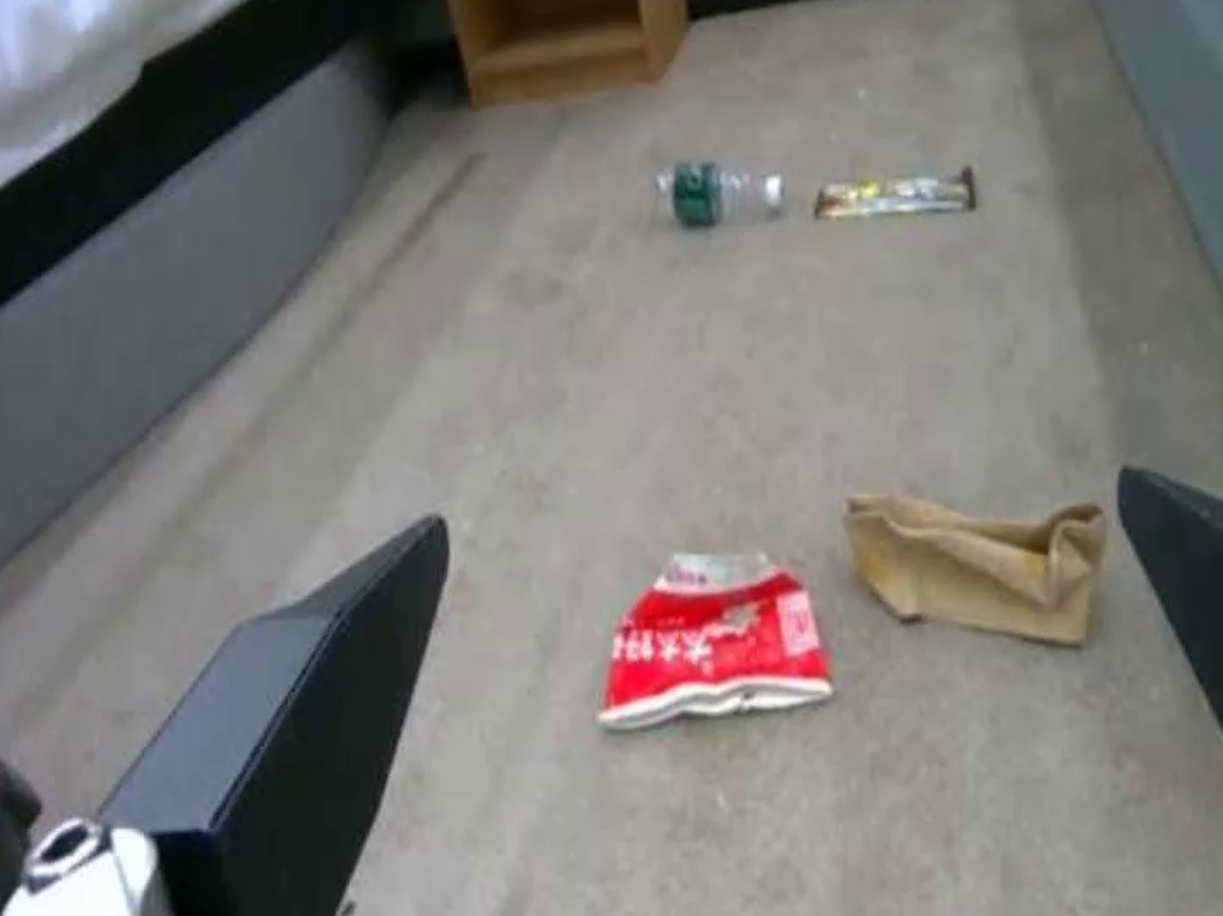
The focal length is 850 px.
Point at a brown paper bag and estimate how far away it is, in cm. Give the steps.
Pixel: (978, 569)
Edges: (853, 565), (1096, 575)
Span in the image = √((1096 − 853)² + (575 − 565)²) = 243 px
Real span ≈ 17.1 cm
Depth = focal length × real span ÷ span in the image = 850 × 17.1 ÷ 243 = 59.8 cm
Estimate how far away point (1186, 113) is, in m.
0.872
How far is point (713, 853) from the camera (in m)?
0.533
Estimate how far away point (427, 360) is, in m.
1.036
